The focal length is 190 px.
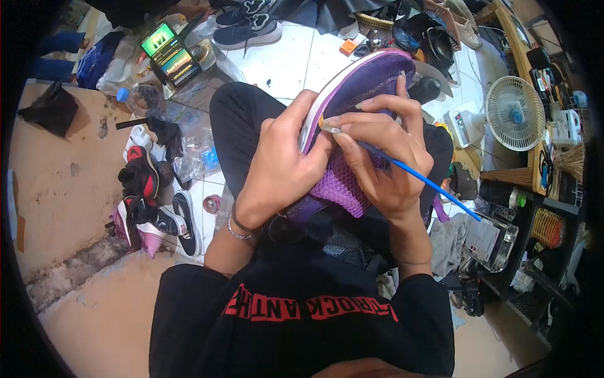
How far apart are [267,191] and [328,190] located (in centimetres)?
6.3

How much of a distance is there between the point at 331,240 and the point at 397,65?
29.6cm

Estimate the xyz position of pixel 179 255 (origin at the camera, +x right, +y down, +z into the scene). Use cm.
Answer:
(-52.1, 29.5, 65.1)

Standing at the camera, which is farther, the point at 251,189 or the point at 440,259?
the point at 440,259

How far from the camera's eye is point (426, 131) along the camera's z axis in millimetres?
393

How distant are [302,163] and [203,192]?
22.37 inches

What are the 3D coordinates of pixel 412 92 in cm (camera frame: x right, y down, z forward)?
(31.3, -26.5, 44.1)

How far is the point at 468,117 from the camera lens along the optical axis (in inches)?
17.48

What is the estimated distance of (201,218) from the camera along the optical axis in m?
0.626

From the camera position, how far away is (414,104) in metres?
0.131

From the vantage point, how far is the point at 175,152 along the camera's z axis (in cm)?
55.5

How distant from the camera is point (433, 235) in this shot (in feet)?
1.810

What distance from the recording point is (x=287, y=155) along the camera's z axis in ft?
0.563

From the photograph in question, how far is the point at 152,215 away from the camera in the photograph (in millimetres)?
571

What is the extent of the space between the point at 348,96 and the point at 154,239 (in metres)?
0.689

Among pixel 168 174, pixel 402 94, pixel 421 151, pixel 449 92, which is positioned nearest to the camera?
pixel 421 151

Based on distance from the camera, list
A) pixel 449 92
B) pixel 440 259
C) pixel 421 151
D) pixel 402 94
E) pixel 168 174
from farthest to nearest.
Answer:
pixel 168 174
pixel 440 259
pixel 449 92
pixel 402 94
pixel 421 151

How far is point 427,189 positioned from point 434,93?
25.6 cm

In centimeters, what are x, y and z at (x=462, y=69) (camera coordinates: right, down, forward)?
(63.2, -46.0, 45.9)

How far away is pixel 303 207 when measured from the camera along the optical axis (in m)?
0.232

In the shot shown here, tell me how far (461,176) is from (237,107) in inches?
25.89

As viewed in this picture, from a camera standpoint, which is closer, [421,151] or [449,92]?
[421,151]
